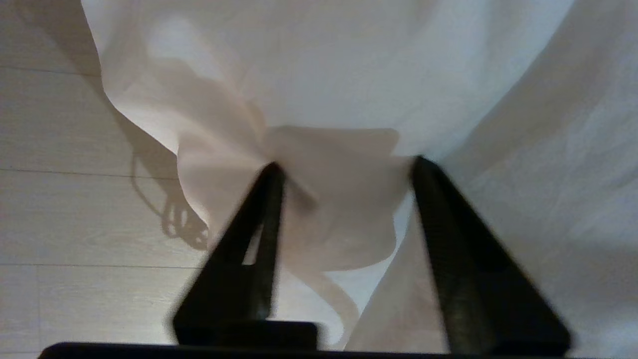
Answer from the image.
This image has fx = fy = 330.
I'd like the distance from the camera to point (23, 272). 0.687 meters
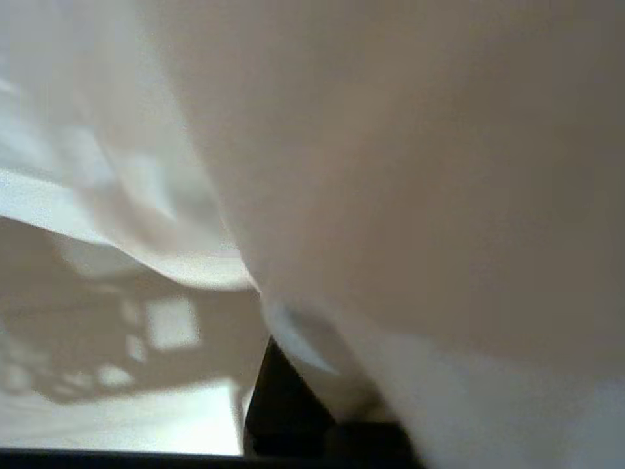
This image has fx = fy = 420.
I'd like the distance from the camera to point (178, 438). 0.685 meters
